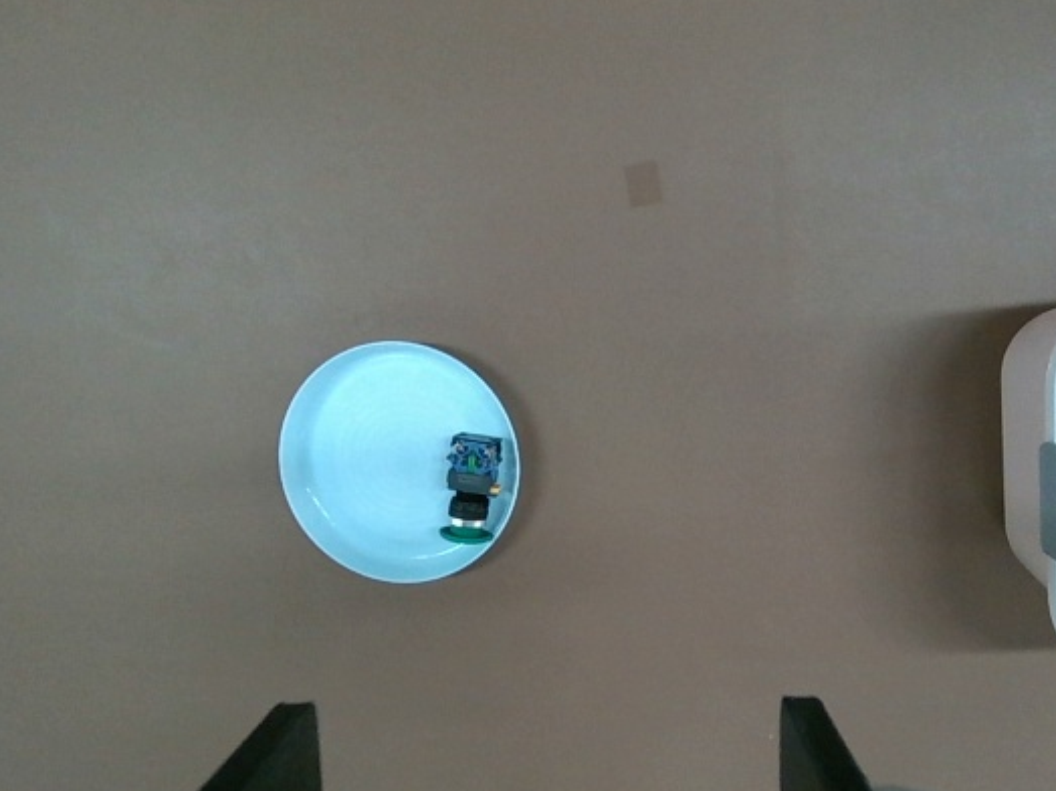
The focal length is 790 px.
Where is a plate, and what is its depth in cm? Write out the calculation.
Position in the image: (370, 420)
Opposite edges: (398, 342), (398, 582)
Apparent size = 582 - 342 = 240 px
Real size ≈ 18.3 cm
Distance = focal length · real size / apparent size = 790 · 18.3 / 240 = 60.2 cm
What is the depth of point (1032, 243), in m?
0.539
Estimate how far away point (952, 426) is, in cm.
56.3
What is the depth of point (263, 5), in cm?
55.8
